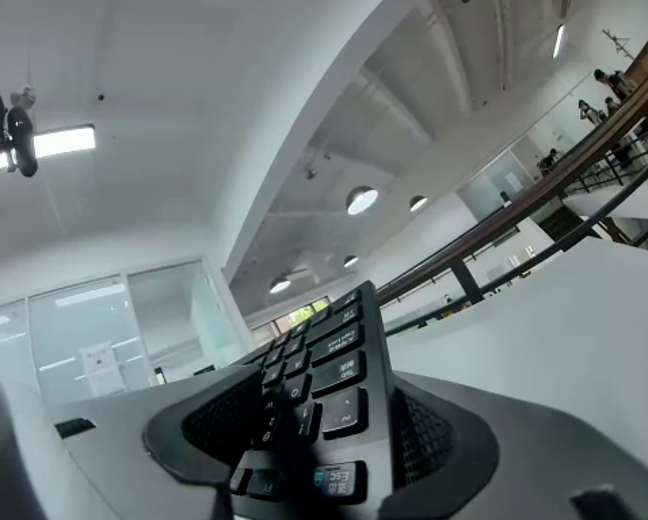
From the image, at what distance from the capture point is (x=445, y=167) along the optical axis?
411.1 centimetres

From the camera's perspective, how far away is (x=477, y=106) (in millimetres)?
3390

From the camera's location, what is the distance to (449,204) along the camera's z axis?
432.6 cm

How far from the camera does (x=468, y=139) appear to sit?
12.078 feet

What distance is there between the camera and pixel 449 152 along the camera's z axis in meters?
3.965

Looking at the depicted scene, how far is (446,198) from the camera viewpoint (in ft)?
14.336

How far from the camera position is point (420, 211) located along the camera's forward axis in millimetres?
4778

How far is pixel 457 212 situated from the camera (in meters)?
4.199
